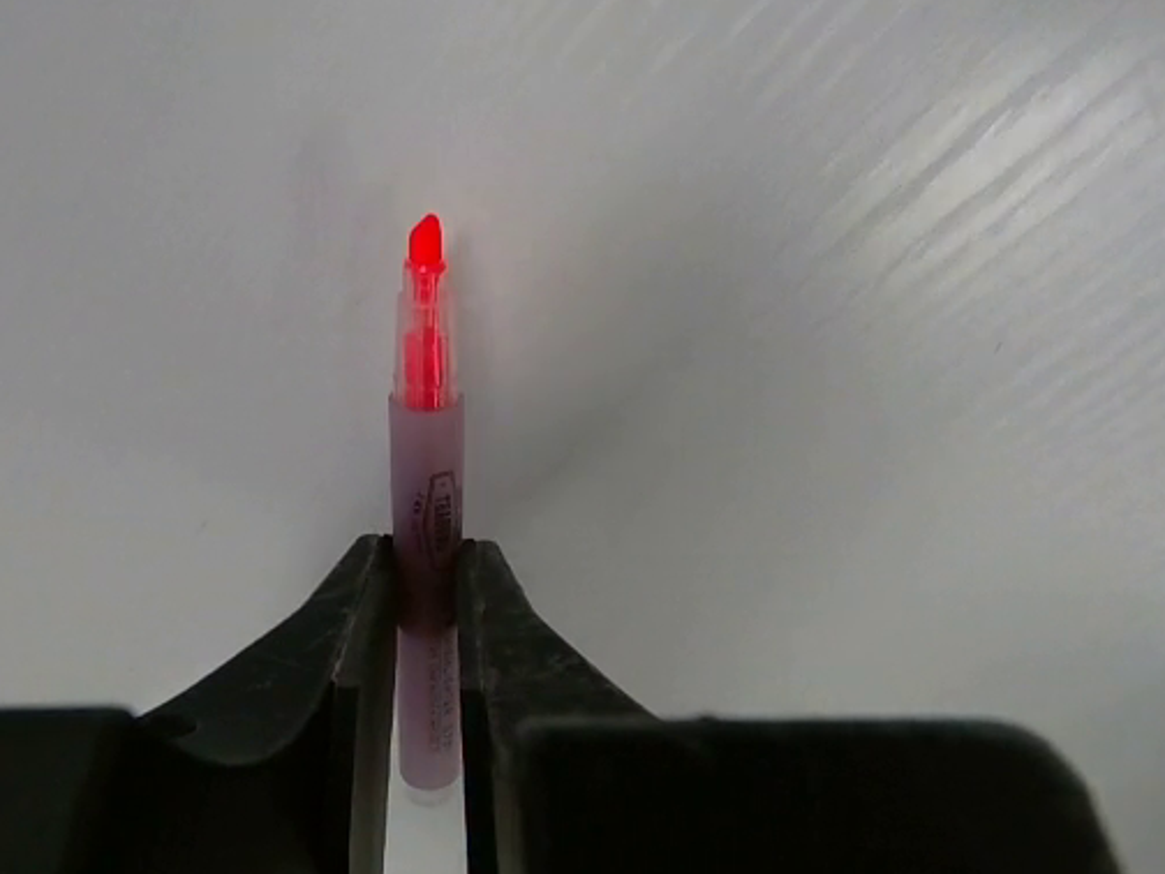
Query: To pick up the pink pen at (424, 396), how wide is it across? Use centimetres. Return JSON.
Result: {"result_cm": 1.0}
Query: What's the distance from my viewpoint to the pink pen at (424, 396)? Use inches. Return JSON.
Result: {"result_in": 5.0}
